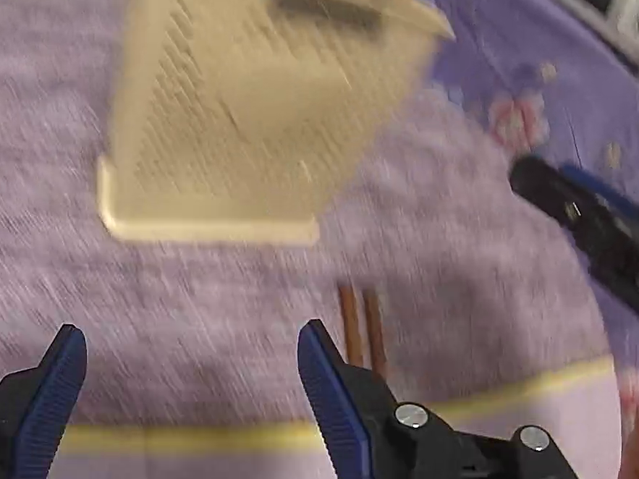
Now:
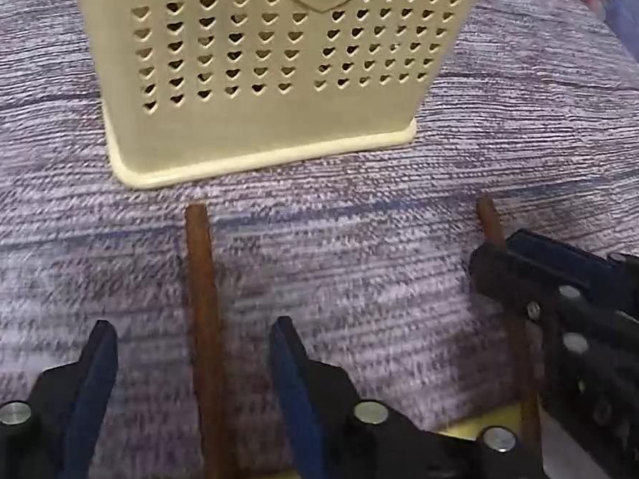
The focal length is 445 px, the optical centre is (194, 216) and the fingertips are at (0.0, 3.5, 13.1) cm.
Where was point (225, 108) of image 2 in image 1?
[190, 196]
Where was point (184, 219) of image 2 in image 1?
[146, 262]
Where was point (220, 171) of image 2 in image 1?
[176, 234]
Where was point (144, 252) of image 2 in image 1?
[117, 277]
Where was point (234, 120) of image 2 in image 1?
[193, 204]
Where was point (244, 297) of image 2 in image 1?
[183, 323]
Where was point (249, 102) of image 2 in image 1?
[206, 195]
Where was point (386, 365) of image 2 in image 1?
[270, 383]
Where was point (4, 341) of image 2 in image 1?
[13, 316]
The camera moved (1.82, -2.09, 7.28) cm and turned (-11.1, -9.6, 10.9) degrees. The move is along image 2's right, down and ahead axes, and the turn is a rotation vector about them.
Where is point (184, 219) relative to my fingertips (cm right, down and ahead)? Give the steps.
In image 1: (146, 262)
Lens distortion: small
Corrected for the turn = (146, 262) rotated by (11.1, 9.6, -10.9) degrees = (222, 177)
Shift in y = 177 - 219 = -42 px
Pixels from centre = 177 - 216 = -39 px
Depth = (focal length * move down - pixels from centre * move ahead) / shift = (445 * (-2.09) - (-39) * 7.28) / (-42) = (-930.05 - (-283.92)) / (-42) = -646.13 / (-42) = 15.4 cm
Right of the camera = (x - centre x) * depth / focal length = (184 - 194) * 15.4 / 445 = -0.3 cm
Down from the camera = (y - centre y) * depth / focal length = (219 - 216) * 15.4 / 445 = 0.1 cm
Offset = (right, down, depth) - fingertips = (-0.3, 0.1, 15.4) - (0.0, 3.5, 13.1) = (-0.3, -3.4, 2.3) cm
Between the fingers? no
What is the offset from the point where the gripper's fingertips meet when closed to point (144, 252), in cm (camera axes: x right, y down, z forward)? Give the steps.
In image 1: (117, 277)
Lens distortion: small
Corrected for the turn = (117, 277) rotated by (11.1, 9.6, -10.9) degrees = (197, 197)
Shift in y = 197 - 252 = -55 px
Pixels from centre = 197 - 216 = -19 px
Depth = (focal length * move down - pixels from centre * move ahead) / shift = (445 * (-2.09) - (-19) * 7.28) / (-55) = (-930.05 - (-138.32)) / (-55) = -791.73 / (-55) = 14.4 cm
Right of the camera = (x - centre x) * depth / focal length = (144 - 194) * 14.4 / 445 = -1.6 cm
Down from the camera = (y - centre y) * depth / focal length = (252 - 216) * 14.4 / 445 = 1.2 cm
Offset = (right, down, depth) - fingertips = (-1.6, 1.2, 14.4) - (0.0, 3.5, 13.1) = (-1.6, -2.3, 1.3) cm
Between the fingers? no
